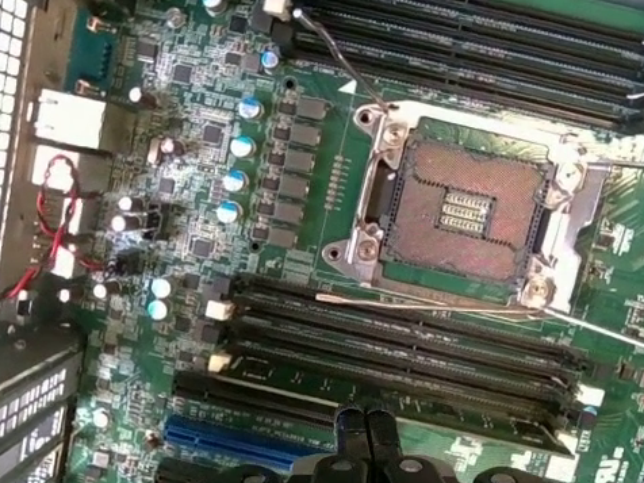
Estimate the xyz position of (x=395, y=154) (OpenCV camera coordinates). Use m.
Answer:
(0.029, -0.034, 0.212)

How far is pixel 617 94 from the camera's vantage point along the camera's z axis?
203 mm

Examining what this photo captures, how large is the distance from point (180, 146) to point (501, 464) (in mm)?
188

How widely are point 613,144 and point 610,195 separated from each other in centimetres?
2.0

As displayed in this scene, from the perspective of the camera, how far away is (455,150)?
0.211 metres

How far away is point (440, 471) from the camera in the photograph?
0.107 meters

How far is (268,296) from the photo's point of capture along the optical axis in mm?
220

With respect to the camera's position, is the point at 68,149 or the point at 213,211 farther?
the point at 213,211

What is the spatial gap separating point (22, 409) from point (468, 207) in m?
0.183

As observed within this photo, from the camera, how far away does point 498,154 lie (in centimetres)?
21.1

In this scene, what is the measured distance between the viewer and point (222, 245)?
22.0 centimetres

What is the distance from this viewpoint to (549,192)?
8.29 inches

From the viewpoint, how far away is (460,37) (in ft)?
0.677

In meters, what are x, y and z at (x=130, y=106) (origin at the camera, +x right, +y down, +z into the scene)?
(-0.076, -0.054, 0.214)

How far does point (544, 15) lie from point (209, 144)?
0.457ft

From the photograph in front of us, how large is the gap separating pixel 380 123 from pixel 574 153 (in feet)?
0.252

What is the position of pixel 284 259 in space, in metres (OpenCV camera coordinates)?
(-0.015, 0.007, 0.219)

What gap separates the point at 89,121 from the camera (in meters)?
0.190

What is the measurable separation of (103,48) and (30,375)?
0.128 meters
